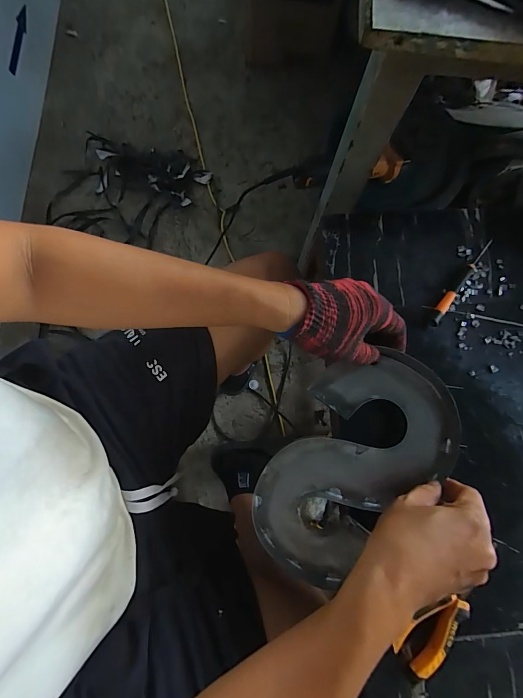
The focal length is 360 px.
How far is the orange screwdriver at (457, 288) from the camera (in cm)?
43.8
